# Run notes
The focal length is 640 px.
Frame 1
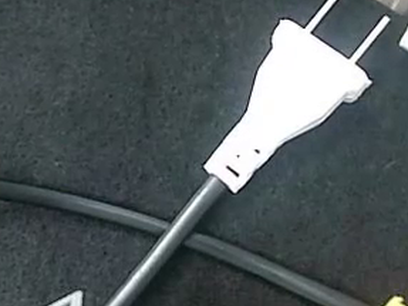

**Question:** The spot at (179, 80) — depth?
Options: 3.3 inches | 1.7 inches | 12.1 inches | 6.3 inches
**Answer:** 6.3 inches

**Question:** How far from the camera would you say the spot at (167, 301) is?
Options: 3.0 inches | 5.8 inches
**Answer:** 5.8 inches

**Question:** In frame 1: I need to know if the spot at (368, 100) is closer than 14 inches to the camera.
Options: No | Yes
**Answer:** Yes

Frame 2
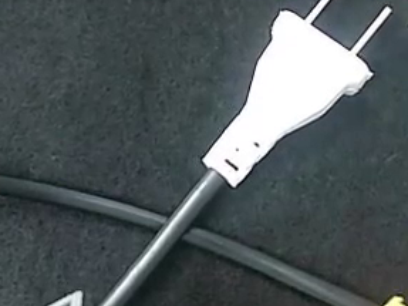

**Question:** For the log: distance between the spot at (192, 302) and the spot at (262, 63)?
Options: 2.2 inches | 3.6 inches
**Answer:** 2.2 inches

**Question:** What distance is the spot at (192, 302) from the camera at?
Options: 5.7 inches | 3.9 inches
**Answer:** 5.7 inches

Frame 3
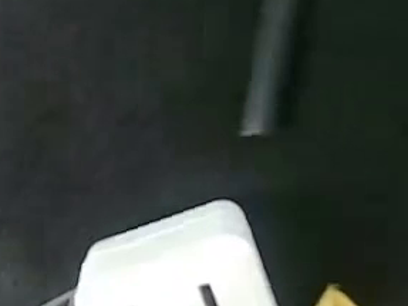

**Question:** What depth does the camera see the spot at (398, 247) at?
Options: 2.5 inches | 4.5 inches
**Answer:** 4.5 inches

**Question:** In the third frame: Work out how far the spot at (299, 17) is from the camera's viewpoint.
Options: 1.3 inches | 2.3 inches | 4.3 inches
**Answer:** 4.3 inches

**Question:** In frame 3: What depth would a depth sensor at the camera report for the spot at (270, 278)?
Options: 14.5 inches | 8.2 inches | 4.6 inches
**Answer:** 4.6 inches

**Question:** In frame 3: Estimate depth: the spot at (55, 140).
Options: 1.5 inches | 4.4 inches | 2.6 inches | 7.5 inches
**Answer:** 4.4 inches

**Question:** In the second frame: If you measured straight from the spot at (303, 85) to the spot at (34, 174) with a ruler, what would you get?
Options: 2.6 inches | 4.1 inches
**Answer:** 2.6 inches

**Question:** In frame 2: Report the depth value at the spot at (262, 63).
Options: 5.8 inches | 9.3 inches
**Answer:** 5.8 inches

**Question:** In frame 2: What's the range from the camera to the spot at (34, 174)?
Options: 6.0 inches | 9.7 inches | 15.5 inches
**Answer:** 6.0 inches

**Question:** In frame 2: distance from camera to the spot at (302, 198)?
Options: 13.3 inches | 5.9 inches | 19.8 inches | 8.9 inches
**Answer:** 5.9 inches

